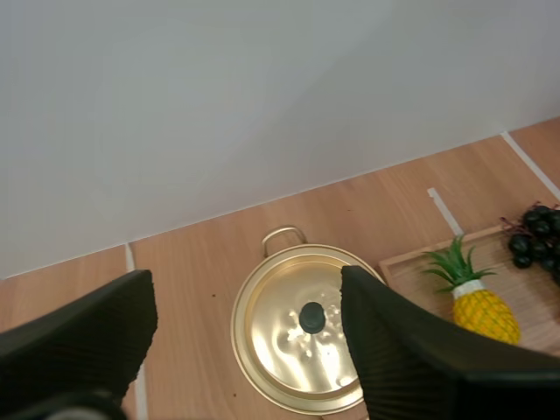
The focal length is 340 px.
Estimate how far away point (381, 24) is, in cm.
32.2
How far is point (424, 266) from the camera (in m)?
0.44
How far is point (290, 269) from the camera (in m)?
0.39
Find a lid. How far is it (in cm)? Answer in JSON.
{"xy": [290, 349], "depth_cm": 33.9}
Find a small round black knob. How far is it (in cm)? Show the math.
Location: (311, 315)
Endpoints: (299, 318), (325, 318)
Size in the image = 325 - 299 = 26 px
Real size ~ 2.5 cm
Distance from the camera = focal length * real size / size in the image = 340 * 2.5 / 26 = 32.7 cm
